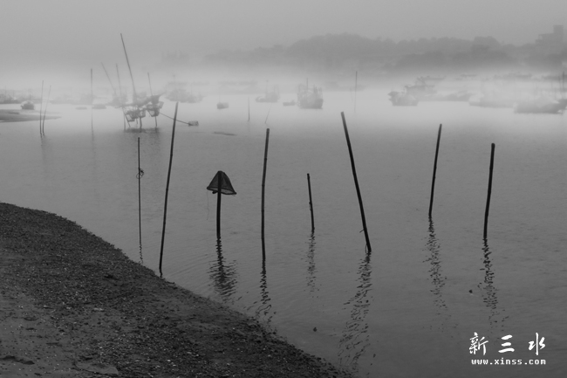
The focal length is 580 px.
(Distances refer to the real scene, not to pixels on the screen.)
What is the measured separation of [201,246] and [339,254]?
576 cm

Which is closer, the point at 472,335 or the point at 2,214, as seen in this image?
the point at 472,335

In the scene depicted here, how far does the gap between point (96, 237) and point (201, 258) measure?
14.5 feet

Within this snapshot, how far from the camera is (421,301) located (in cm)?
1814

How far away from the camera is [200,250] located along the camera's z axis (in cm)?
2391

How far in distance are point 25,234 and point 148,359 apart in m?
10.4

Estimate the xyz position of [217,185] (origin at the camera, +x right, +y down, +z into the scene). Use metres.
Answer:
(-2.73, -0.14, 24.22)

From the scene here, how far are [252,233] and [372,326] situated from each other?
39.1ft

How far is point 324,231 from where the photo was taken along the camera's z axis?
91.6ft

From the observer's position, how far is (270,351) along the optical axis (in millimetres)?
12898

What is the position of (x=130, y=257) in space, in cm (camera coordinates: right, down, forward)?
(-594, 264, 2269)

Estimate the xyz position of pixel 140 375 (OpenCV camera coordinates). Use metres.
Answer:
(-2.55, 3.34, 10.45)

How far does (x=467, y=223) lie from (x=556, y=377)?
57.3ft

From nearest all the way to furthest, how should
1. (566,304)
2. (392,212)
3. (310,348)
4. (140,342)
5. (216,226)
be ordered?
(140,342)
(310,348)
(566,304)
(216,226)
(392,212)

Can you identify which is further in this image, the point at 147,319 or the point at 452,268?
the point at 452,268

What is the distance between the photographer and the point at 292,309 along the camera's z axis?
1705cm

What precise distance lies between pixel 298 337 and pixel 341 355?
4.68ft

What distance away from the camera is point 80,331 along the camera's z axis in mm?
11992

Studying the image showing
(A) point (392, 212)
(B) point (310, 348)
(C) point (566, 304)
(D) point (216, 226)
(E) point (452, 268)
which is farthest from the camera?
(A) point (392, 212)

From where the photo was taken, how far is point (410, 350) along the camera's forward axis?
570 inches

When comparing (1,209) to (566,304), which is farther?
(1,209)

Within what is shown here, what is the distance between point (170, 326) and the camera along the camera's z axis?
1344cm

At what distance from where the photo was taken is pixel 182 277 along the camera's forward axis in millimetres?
20016
